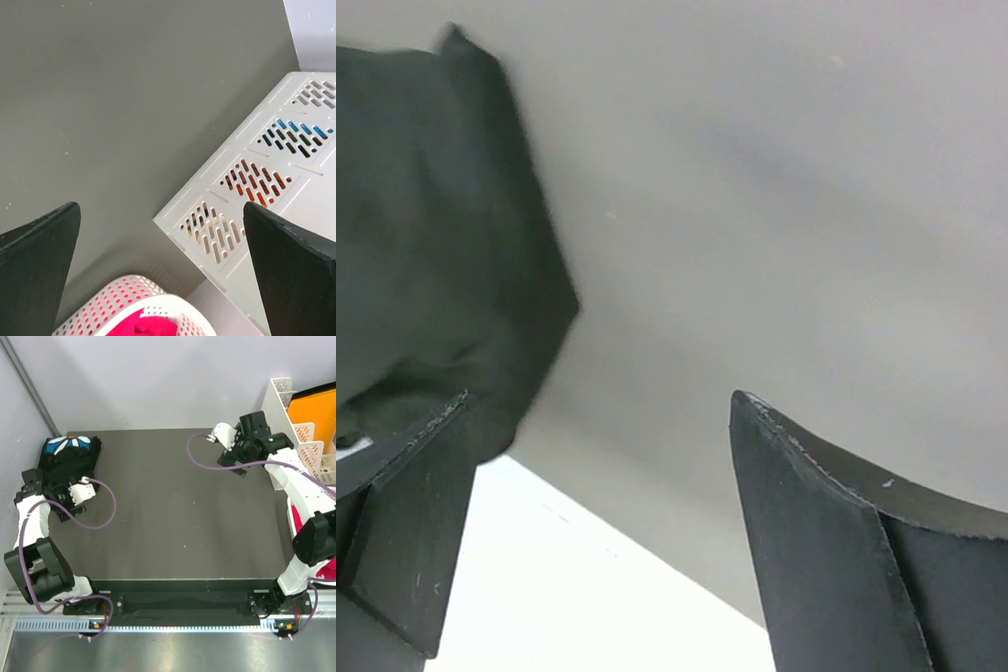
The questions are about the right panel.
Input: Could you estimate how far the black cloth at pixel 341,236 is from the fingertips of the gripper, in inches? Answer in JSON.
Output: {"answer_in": 4.9}
